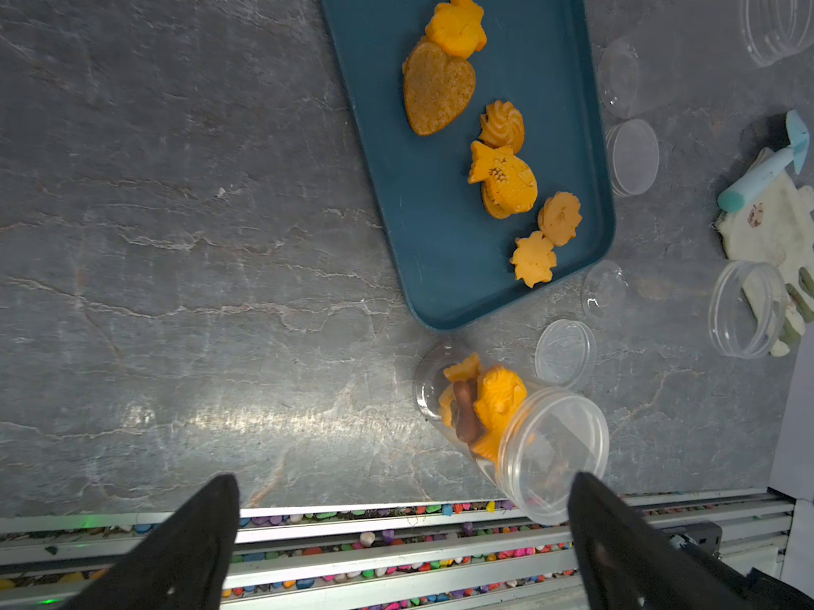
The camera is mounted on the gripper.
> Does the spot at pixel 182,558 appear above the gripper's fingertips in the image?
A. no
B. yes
A.
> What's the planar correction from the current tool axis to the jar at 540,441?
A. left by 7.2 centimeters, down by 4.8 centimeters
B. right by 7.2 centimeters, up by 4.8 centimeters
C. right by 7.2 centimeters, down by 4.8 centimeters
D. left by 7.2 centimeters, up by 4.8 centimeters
C.
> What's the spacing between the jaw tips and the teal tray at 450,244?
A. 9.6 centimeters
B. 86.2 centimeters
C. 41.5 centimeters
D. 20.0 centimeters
D.
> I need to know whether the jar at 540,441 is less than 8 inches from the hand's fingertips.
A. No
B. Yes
B.
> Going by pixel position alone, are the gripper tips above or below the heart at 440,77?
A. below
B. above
A.
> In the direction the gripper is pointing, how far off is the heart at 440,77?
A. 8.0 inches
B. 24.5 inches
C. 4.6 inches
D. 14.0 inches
A.
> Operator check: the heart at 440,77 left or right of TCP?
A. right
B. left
A.
